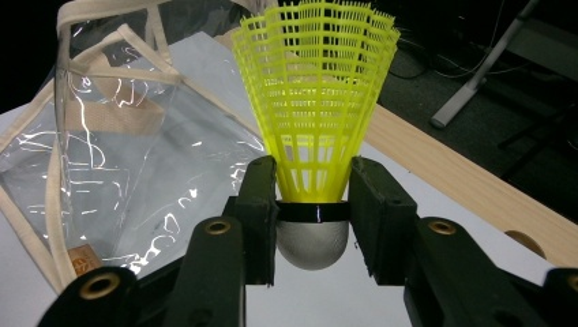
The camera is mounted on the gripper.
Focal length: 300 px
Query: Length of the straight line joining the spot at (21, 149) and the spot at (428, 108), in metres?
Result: Straight line: 1.464 metres.
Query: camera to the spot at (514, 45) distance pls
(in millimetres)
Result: Looks like 1271 millimetres.
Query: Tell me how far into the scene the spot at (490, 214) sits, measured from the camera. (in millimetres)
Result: Looks like 354 millimetres.
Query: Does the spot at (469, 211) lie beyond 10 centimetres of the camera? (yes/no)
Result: yes
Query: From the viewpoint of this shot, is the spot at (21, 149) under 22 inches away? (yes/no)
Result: yes
